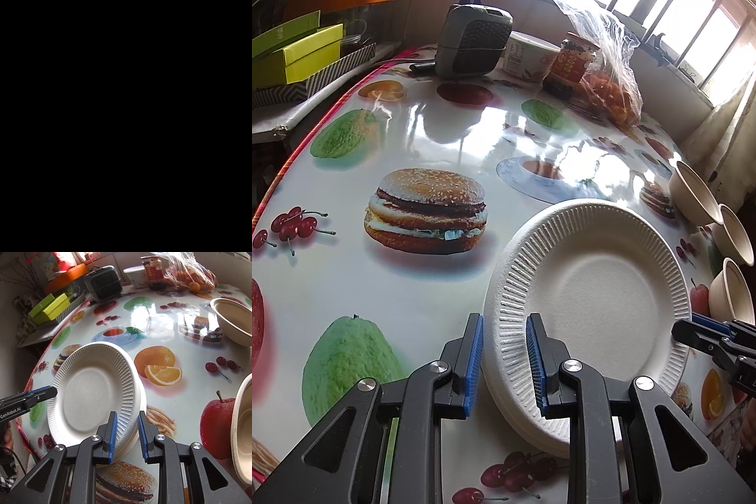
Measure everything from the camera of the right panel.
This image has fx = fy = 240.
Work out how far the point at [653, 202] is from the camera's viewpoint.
About 28.5 centimetres
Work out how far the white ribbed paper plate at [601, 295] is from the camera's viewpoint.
About 15.5 centimetres
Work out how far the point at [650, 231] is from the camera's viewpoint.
About 16.7 centimetres
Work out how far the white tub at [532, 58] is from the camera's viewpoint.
About 33.5 centimetres
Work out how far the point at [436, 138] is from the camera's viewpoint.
About 21.7 centimetres
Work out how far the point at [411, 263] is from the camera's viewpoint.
About 15.2 centimetres
